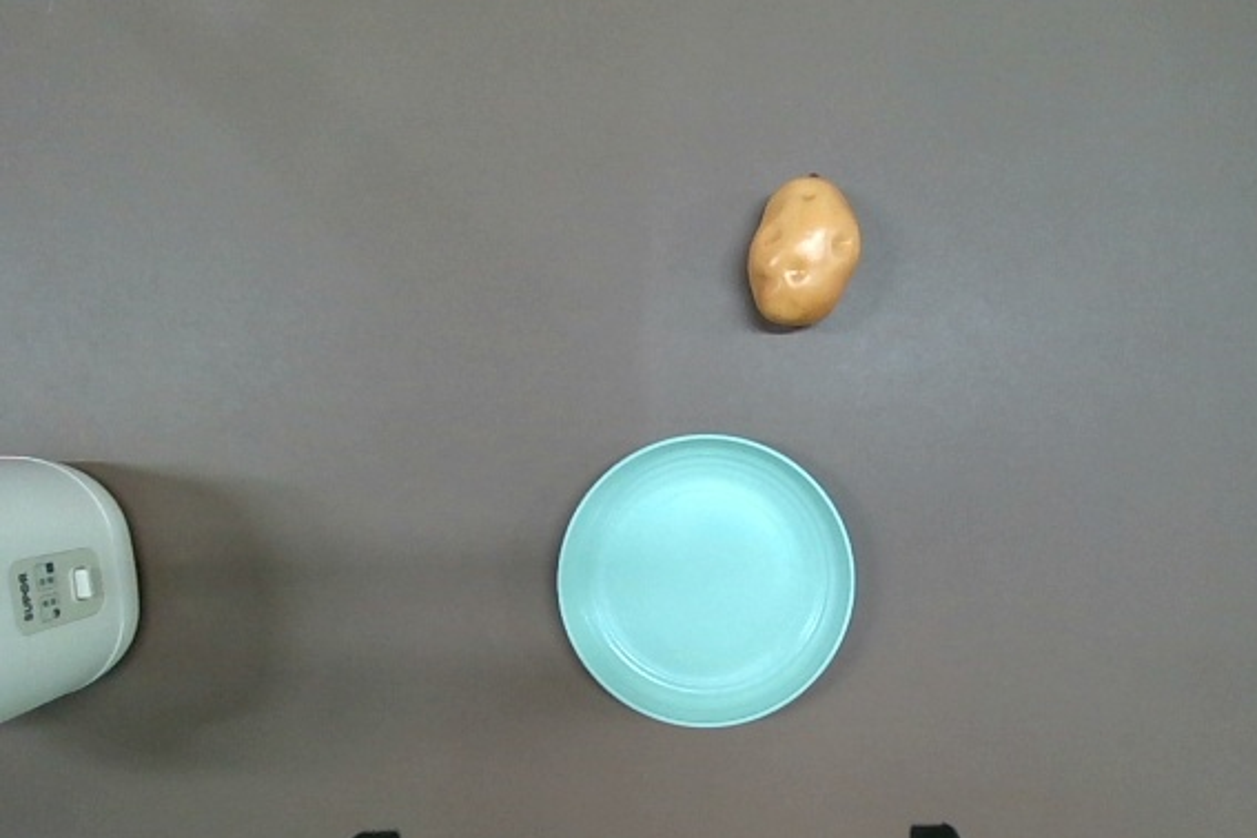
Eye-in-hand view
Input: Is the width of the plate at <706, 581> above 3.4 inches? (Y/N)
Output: Y.
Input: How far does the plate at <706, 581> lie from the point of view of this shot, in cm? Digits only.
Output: 58.6
